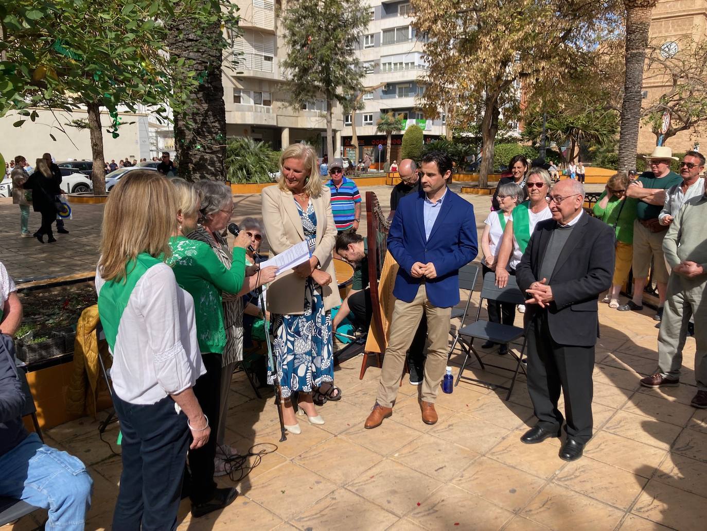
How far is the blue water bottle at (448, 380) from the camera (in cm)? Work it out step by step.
Endpoints: (449, 366), (446, 393)
Physical span ≈ 24.2 cm
Span in the image = √((449 - 446)² + (393 - 366)²) = 27 px
Focal length ≈ 520 px
Distance = focal length · physical span / span in the image = 520 · 24.2 / 27 = 466.1 cm
